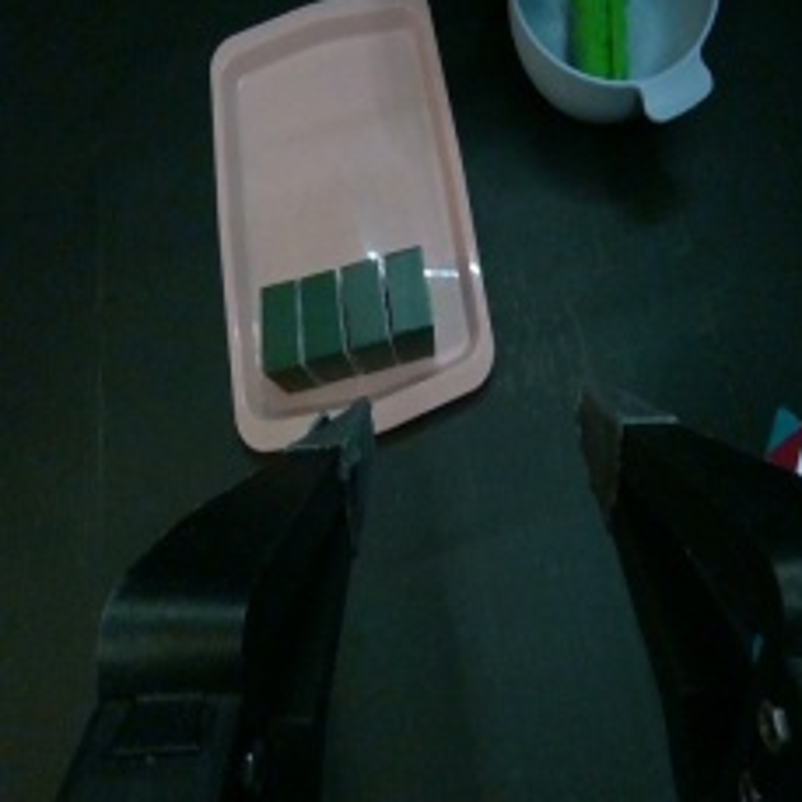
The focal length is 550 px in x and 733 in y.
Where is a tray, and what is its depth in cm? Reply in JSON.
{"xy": [337, 145], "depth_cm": 35.8}
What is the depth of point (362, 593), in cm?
29.3
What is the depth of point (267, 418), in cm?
31.3
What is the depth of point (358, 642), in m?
0.287
